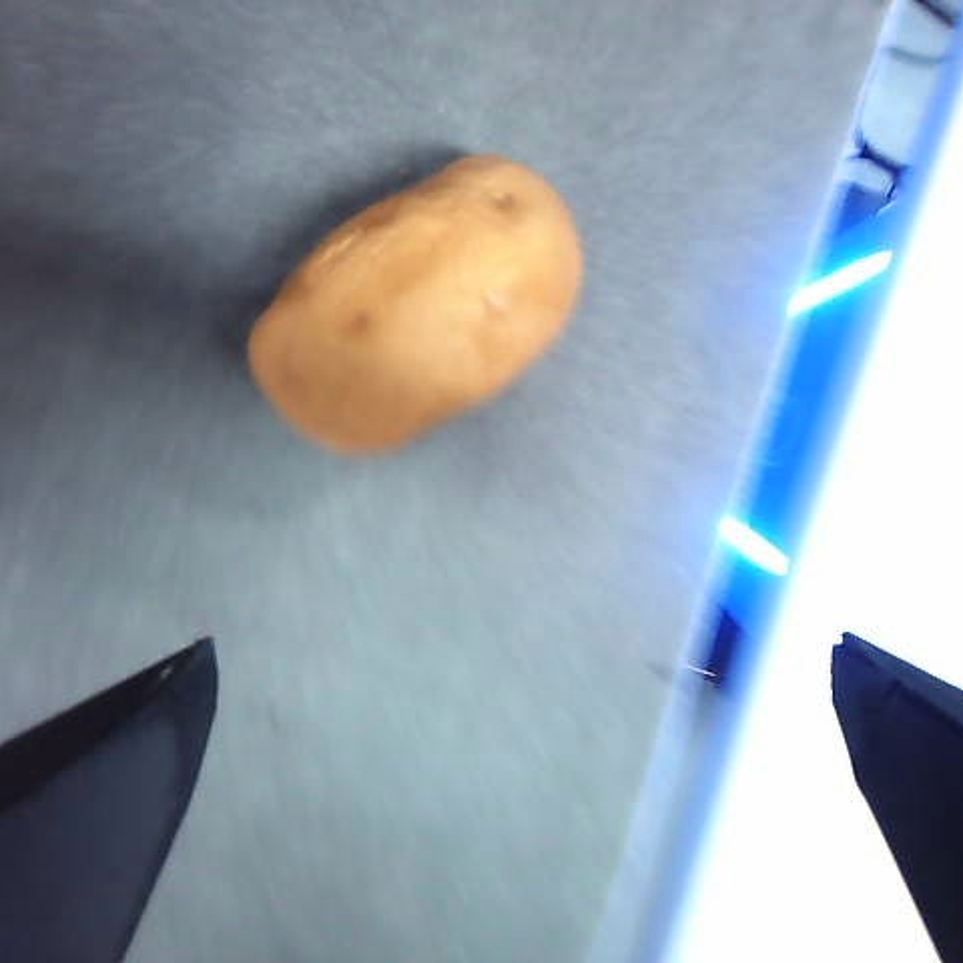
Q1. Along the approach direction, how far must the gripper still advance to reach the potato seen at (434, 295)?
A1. 0.114 meters

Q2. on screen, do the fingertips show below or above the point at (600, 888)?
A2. Above

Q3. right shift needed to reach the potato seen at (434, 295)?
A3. No

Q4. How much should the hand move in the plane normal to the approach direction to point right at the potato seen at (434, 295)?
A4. Left 0.023 meters, up 0.036 meters

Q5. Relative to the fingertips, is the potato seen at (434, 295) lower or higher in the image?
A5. Higher

